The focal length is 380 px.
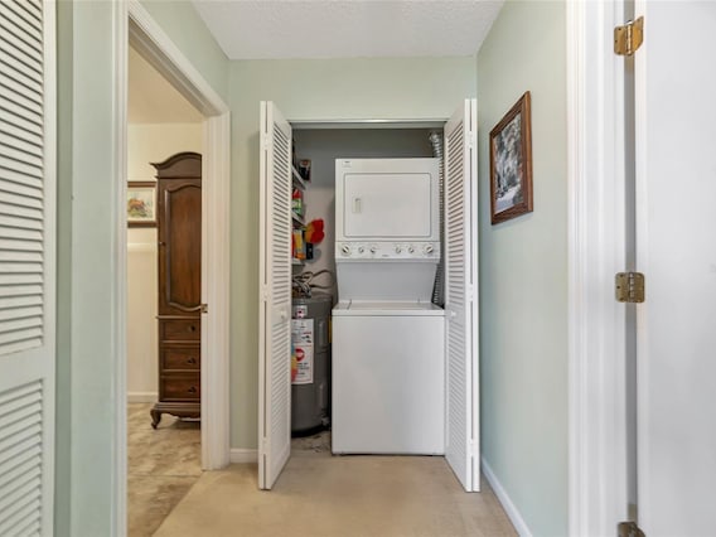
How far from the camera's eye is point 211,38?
2188 mm

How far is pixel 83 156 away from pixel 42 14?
389mm

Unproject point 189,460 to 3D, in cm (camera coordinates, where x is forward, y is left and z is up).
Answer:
(245, 110, -126)

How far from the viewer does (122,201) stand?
1.38m

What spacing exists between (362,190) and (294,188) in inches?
23.1

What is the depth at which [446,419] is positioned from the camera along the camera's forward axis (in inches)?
95.8

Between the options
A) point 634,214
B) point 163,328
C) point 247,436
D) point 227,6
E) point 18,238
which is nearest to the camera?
point 18,238

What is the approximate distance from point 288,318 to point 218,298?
1.47 ft

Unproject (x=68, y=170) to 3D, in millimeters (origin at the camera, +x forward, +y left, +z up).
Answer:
(1162, 901, 304)

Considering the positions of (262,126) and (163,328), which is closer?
(262,126)

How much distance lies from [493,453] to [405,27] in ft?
8.03

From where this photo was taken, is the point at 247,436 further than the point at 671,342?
Yes

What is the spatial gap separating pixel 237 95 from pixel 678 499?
284cm

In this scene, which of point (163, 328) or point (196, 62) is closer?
point (196, 62)

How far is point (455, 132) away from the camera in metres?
2.26

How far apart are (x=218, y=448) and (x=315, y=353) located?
2.84 ft

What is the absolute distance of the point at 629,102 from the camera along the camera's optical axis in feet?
3.88

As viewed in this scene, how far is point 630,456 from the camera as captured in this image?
1.19m

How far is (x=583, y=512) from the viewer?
4.00ft

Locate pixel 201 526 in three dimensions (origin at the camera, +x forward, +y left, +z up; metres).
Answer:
(1.81, 0.76, -1.24)

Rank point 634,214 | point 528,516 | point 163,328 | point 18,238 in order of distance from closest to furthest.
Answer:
point 18,238 < point 634,214 < point 528,516 < point 163,328

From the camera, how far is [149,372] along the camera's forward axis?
356cm

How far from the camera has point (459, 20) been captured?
82.2 inches
